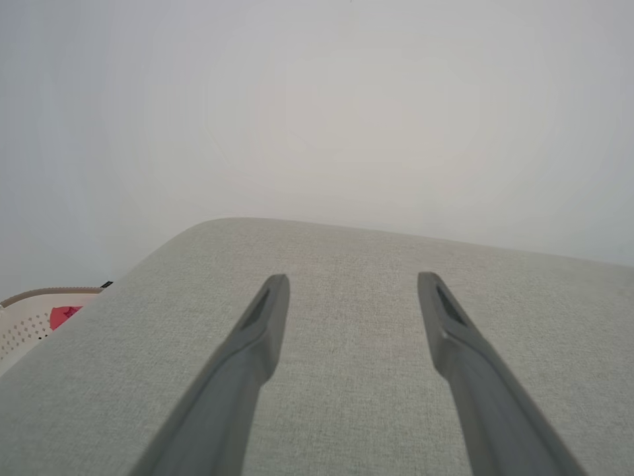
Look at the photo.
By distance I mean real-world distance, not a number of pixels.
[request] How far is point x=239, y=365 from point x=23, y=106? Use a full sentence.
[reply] The 3D distance between point x=239, y=365 and point x=23, y=106 comes to 84.8 cm.
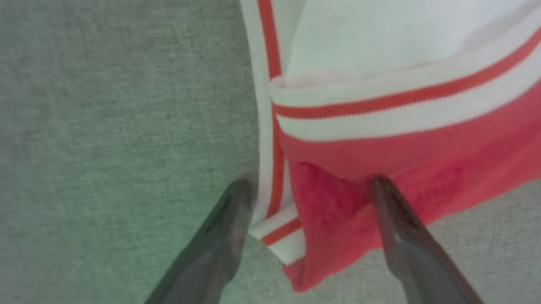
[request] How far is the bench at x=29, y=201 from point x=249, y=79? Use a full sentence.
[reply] The 3D distance between the bench at x=29, y=201 and point x=249, y=79 comes to 8.4 cm.
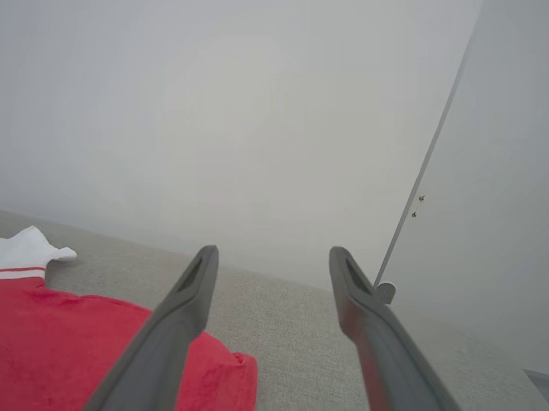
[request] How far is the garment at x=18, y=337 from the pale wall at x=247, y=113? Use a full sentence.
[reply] The 3D distance between the garment at x=18, y=337 and the pale wall at x=247, y=113 comes to 42.4 cm.
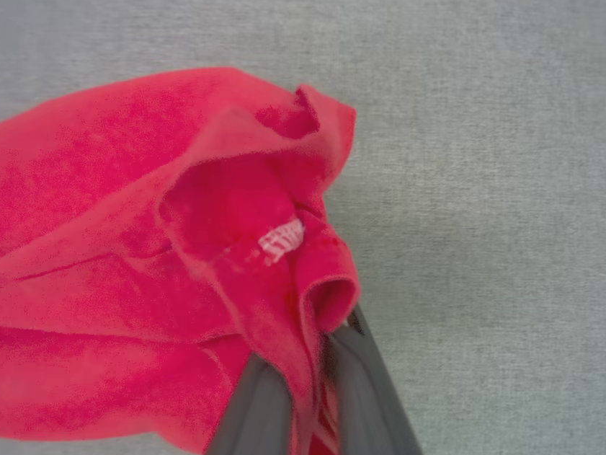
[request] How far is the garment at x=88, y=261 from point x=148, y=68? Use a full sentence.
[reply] The 3D distance between the garment at x=88, y=261 and point x=148, y=68 comes to 9.2 cm.
